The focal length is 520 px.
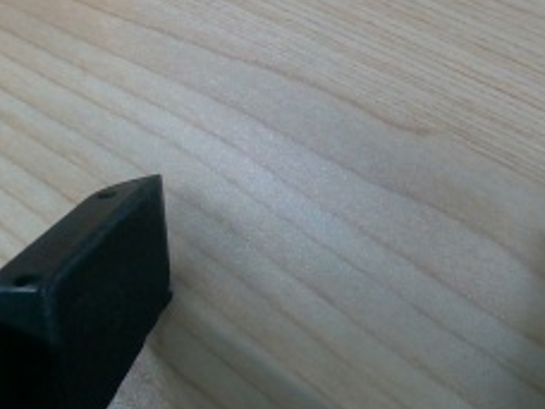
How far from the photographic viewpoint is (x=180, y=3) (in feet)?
0.449

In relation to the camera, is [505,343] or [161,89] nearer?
[505,343]

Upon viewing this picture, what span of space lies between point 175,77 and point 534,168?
0.085 meters

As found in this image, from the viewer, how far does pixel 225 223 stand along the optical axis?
10.9cm

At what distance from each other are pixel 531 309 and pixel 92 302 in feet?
0.252

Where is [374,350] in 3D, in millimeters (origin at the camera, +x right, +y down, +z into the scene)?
(19, 27, 95)

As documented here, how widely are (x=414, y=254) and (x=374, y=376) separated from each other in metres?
0.025

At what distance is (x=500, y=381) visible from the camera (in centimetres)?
9.0

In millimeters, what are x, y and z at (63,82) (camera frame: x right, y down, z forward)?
(-49, -29, 128)

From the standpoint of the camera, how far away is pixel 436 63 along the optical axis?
121mm

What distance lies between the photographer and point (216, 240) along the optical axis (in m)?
0.107

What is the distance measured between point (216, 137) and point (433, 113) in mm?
50

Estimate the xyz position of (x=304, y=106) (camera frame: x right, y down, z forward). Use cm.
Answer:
(0.8, -2.3, 11.9)

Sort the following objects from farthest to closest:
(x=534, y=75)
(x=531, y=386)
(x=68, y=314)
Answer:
1. (x=534, y=75)
2. (x=531, y=386)
3. (x=68, y=314)

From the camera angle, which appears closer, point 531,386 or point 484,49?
point 531,386

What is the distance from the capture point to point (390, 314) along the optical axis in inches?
3.84

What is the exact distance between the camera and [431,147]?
112 millimetres

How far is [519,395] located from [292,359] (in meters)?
0.041

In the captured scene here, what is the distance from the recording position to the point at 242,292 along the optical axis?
0.102m

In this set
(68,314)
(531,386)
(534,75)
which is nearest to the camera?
(68,314)

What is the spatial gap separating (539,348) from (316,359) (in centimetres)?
4.1

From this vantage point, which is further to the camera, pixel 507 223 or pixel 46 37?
pixel 46 37

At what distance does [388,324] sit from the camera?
97mm
